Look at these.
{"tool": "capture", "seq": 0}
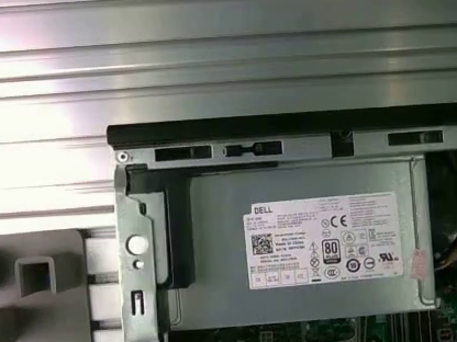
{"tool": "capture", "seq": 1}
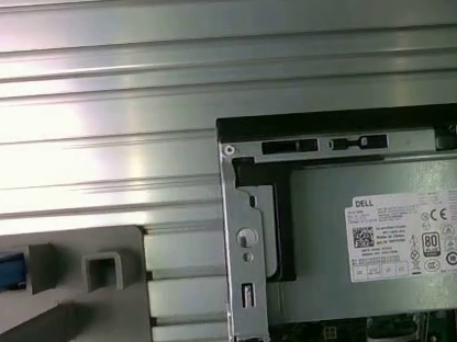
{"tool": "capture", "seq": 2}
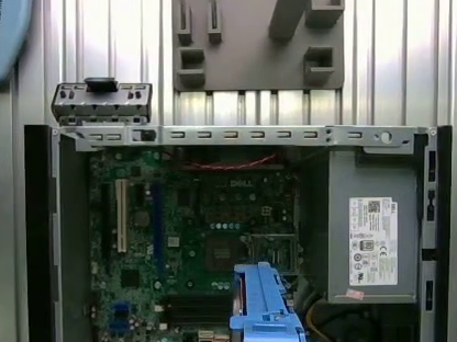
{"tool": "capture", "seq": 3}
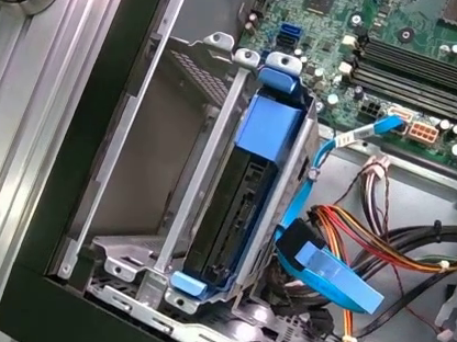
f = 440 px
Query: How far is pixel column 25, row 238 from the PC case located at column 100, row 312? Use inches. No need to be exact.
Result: 2 inches
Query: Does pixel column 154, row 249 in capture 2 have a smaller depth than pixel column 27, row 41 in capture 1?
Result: No
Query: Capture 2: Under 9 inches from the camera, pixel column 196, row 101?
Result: No
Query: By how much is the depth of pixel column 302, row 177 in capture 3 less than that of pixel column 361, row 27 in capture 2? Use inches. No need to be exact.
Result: 11 inches
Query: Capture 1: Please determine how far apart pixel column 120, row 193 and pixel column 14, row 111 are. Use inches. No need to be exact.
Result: 5 inches
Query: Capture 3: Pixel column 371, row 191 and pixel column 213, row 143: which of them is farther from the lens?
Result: Pixel column 371, row 191
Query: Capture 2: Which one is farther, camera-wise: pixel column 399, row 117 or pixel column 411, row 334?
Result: Pixel column 399, row 117
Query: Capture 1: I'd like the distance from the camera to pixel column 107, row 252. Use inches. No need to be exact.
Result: 13 inches
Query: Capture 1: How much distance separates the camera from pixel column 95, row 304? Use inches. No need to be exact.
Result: 14 inches
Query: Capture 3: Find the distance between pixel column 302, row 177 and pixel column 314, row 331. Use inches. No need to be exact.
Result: 4 inches
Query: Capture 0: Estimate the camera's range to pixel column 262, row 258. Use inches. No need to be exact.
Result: 8 inches
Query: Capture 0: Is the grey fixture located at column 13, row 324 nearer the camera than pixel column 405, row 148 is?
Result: No
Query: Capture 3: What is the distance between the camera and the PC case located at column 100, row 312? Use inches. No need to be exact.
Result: 8 inches
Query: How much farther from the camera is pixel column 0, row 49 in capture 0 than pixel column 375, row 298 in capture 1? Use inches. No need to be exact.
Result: 7 inches
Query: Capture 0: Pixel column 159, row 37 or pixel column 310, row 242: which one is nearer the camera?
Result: Pixel column 310, row 242
